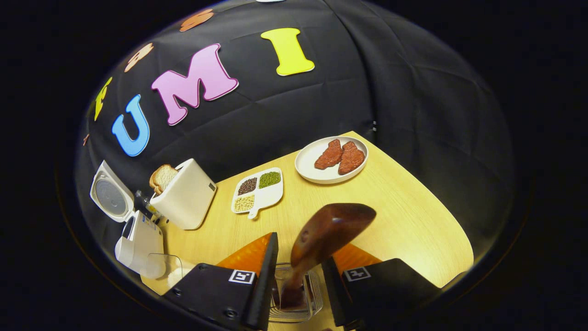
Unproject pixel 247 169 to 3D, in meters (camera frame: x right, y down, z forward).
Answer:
(-0.223, 0.002, 0.664)

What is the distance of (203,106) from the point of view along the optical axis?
1.503 ft

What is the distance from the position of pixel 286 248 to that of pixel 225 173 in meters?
0.535

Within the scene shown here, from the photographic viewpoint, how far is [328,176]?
34.9 cm

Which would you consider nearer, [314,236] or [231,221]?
[314,236]

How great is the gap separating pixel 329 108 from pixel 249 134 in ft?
1.227

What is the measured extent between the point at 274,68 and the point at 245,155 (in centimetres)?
44.1

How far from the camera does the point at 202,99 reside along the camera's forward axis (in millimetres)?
442

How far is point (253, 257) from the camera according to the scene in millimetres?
86

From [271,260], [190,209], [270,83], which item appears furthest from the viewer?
[270,83]

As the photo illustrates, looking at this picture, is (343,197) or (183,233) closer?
(343,197)

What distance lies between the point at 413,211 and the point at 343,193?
0.156 meters

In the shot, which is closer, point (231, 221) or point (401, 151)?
point (231, 221)

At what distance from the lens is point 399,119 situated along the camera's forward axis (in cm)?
54.5

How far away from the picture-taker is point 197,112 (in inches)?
18.22

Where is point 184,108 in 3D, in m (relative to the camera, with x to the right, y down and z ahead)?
(-0.459, -0.284, 0.432)

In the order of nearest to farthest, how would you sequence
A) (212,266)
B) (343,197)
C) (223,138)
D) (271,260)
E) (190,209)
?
1. (212,266)
2. (271,260)
3. (343,197)
4. (190,209)
5. (223,138)

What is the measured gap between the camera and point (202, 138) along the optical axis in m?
0.526

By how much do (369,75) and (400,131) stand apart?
1.171 feet

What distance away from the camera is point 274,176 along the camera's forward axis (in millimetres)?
415

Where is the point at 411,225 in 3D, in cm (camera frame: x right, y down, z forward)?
(19.9, 11.0, 17.7)

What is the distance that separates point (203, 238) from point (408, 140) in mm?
931

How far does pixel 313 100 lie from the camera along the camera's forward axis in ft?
1.865
